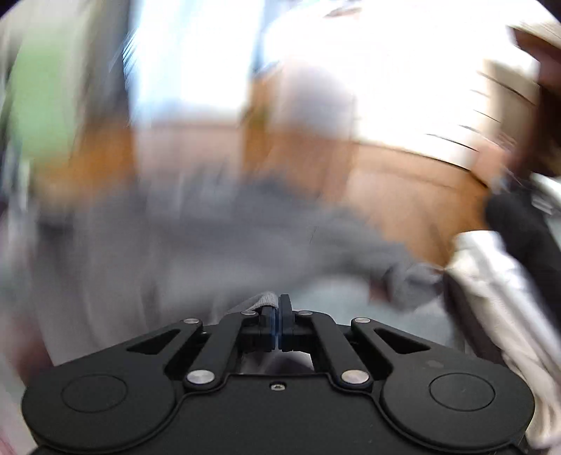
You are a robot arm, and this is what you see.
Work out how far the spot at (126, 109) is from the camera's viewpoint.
158.6cm
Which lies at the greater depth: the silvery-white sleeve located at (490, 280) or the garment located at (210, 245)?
the garment
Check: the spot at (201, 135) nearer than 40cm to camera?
no
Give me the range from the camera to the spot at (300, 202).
51.6cm
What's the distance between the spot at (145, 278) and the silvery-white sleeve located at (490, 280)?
38.7cm
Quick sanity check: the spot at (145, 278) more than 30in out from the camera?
no
